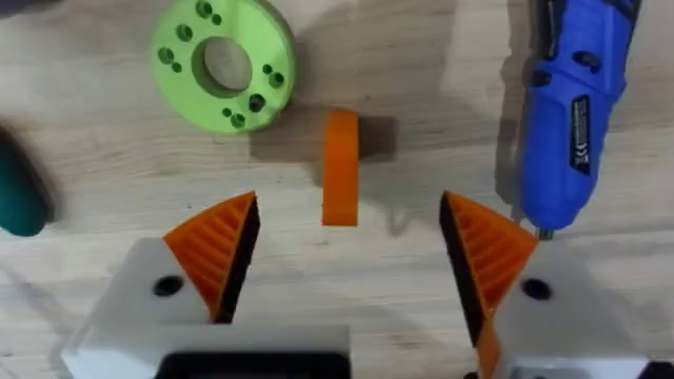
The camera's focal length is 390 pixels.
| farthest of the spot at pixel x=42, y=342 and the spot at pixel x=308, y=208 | the spot at pixel x=42, y=342 |
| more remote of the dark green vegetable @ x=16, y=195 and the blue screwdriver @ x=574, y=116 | the dark green vegetable |
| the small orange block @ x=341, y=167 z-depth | 21.6 cm |
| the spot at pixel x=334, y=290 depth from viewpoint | 34.4 cm |
